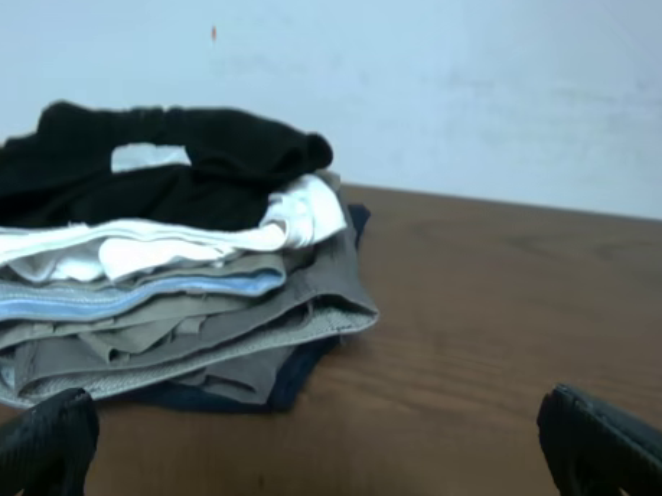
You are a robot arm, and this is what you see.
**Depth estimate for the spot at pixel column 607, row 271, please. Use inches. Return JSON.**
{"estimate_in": 19.2}

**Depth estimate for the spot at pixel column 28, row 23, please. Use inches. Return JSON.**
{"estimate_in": 21.0}

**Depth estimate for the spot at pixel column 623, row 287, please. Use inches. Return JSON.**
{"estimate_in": 18.3}

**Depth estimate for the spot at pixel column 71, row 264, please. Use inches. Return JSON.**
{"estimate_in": 9.2}

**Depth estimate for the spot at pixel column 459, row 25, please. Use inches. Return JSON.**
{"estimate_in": 19.9}

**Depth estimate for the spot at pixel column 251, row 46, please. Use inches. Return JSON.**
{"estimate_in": 21.0}

